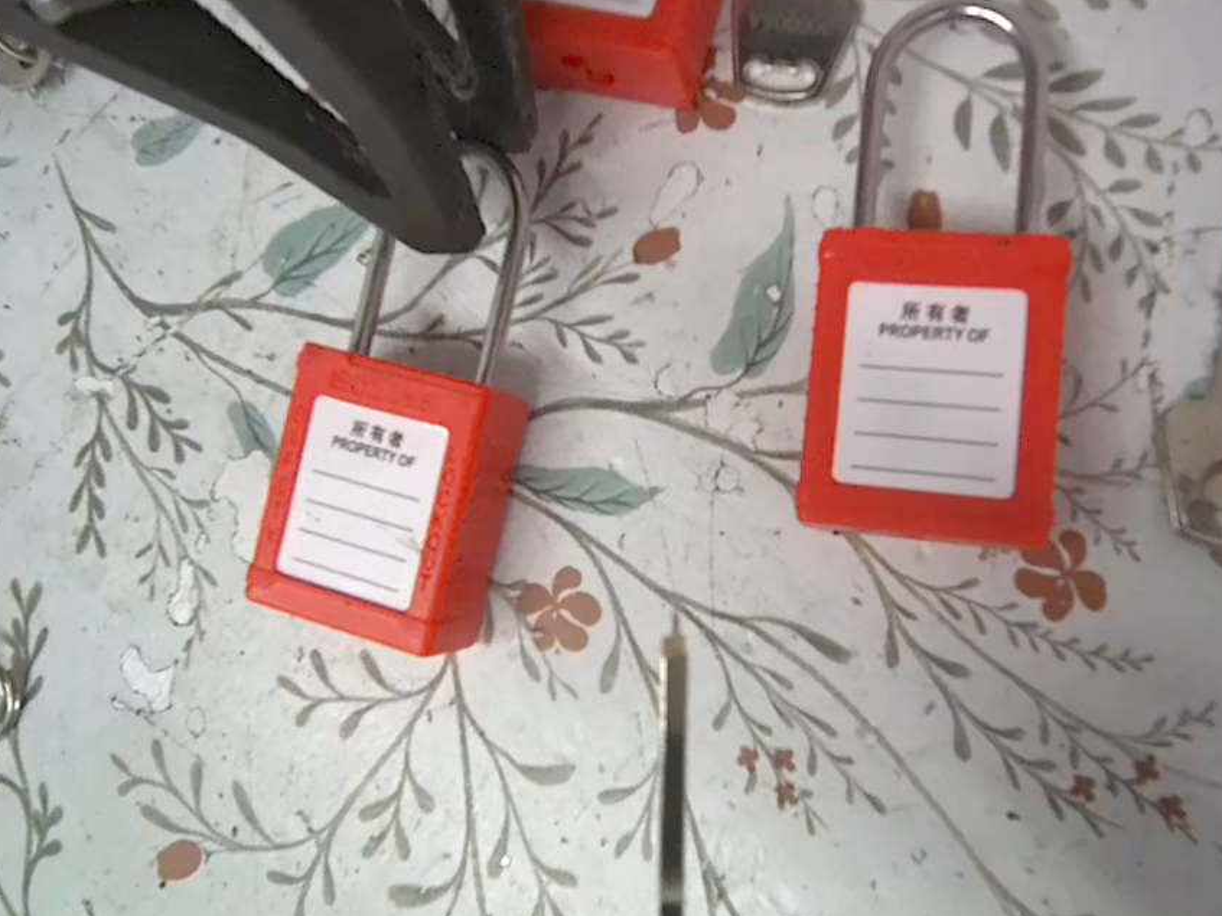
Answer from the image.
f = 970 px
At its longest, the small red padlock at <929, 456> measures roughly 93 mm.
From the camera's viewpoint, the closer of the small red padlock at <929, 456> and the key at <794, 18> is the small red padlock.
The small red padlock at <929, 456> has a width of 38 mm.
